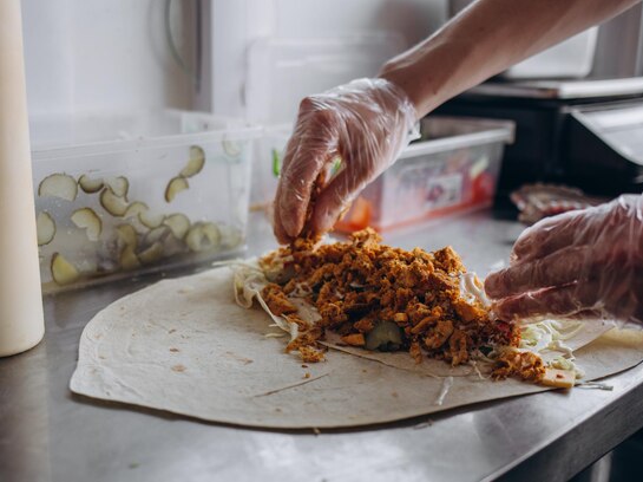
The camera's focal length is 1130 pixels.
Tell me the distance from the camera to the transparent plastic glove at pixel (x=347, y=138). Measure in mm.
Approx. 742 millimetres

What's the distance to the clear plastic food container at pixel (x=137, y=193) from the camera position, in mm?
Approx. 756 millimetres

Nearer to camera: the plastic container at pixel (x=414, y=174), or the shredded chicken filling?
The shredded chicken filling

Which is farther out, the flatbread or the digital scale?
The digital scale

